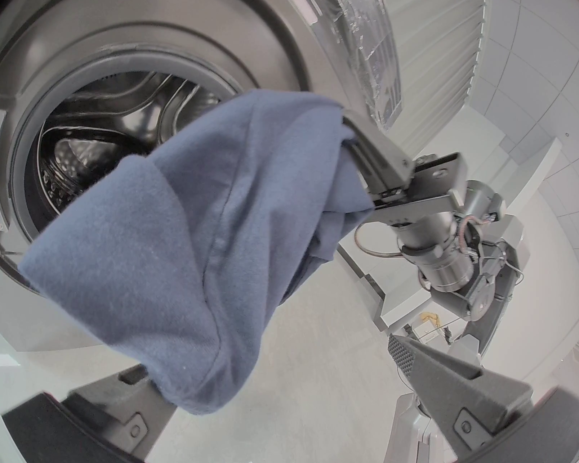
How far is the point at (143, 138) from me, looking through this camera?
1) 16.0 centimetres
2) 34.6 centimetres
2) 34.6 centimetres
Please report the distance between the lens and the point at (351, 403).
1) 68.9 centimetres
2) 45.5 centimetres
1) 68.9 centimetres
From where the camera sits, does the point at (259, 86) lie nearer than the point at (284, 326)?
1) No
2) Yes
2) Yes
